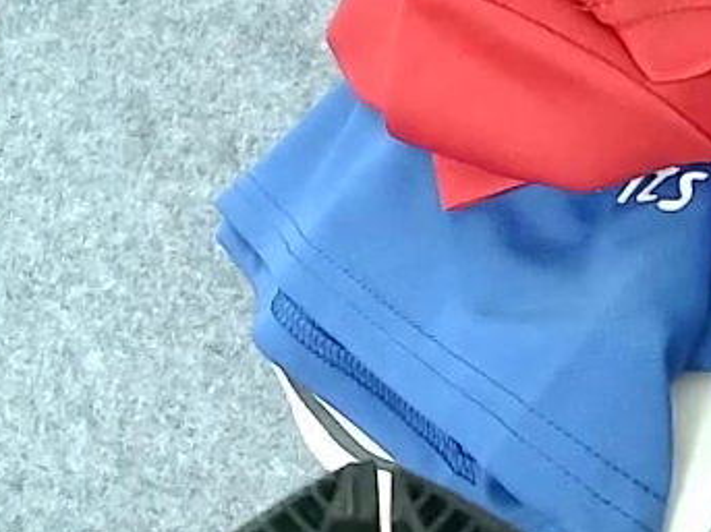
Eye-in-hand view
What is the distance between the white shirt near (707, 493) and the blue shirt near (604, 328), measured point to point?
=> around 4 cm
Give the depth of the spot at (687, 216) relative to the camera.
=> around 21 cm
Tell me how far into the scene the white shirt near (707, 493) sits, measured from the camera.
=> around 19 cm
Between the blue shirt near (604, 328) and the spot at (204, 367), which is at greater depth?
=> the spot at (204, 367)
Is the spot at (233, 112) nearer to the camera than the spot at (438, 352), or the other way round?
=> the spot at (438, 352)
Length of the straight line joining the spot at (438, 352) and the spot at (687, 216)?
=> around 7 cm
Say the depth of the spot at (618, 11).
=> around 20 cm
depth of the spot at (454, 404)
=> around 22 cm
